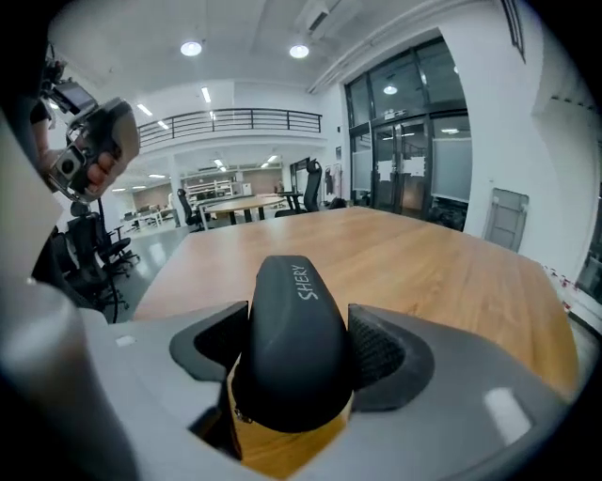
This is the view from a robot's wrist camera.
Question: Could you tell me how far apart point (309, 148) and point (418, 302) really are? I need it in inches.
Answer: roughly 212.4 inches

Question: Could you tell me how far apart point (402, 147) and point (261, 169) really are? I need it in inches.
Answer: roughly 169.6 inches

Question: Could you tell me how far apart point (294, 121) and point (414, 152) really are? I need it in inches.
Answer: roughly 138.4 inches

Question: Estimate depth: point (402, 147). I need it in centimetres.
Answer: roughly 242.4 centimetres

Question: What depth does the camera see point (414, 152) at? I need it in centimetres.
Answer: roughly 221.9 centimetres

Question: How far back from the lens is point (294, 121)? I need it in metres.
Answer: roughly 3.802 metres

